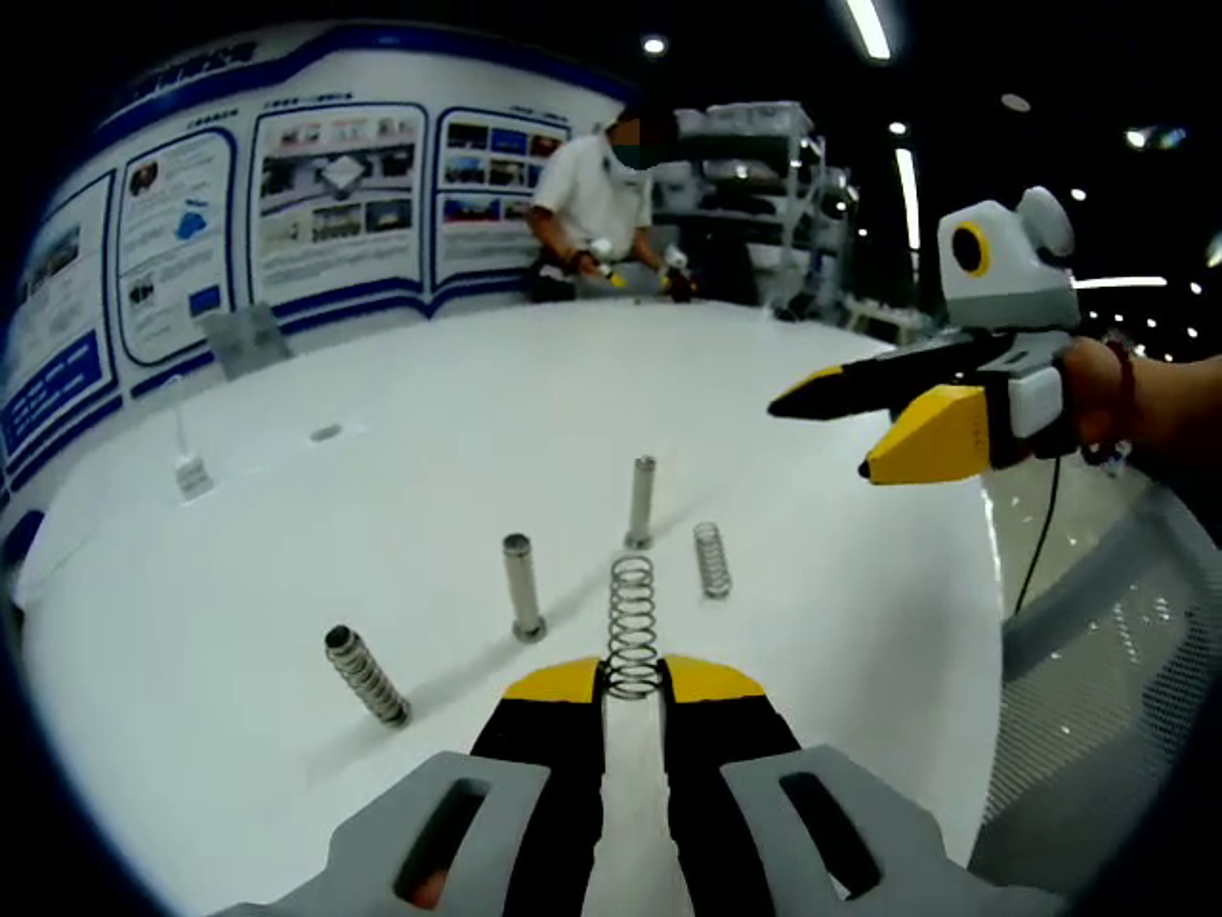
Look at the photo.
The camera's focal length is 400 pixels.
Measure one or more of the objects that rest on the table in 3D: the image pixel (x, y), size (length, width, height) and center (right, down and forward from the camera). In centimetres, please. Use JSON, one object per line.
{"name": "metal pin with spring", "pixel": [529, 625], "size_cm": [1.3, 0.9, 5.7], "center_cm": [-3.9, 6.1, 17.0]}

